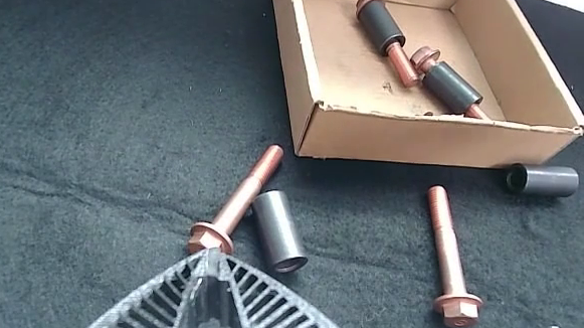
**Question:** Report the longest visible dimension of the bare sleeve near <279, 230>.
**Answer:** Best guess, 4cm.

**Question:** For a two-finger grasp, how wide is the bare sleeve near <279, 230>?
**Answer:** 2cm wide.

**Question:** How far does the loose bolt near <239, 201> lie from the point of view of this shot?
**Answer:** Estimated at 23cm.

**Question:** what's the real distance the loose bolt near <239, 201> to the bare sleeve near <279, 230>
**Answer:** Estimated: 3cm.

